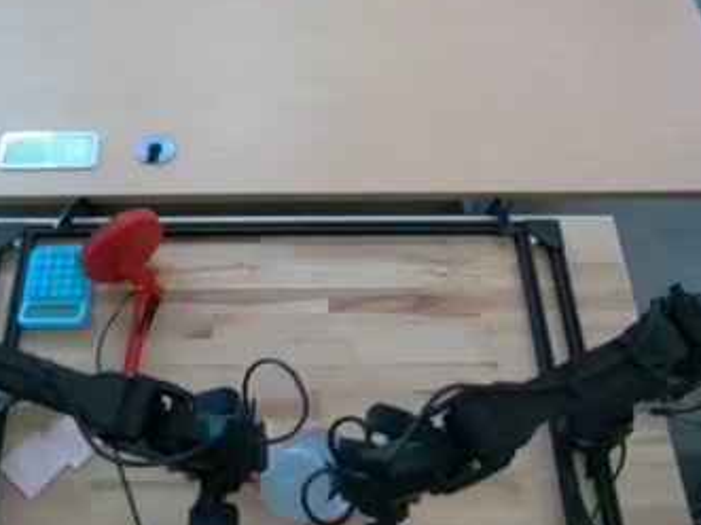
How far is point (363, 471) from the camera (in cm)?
66.0
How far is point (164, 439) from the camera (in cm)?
69.6
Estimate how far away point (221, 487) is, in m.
0.81
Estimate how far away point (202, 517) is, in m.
0.79
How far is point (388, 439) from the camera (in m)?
0.81
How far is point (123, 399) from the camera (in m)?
0.68
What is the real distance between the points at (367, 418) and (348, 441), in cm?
7.7
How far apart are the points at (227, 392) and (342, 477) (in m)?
0.20
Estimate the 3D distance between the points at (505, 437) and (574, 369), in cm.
9.5
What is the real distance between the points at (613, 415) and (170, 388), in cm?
57.0
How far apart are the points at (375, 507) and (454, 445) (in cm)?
10.5
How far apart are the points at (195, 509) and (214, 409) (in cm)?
12.3
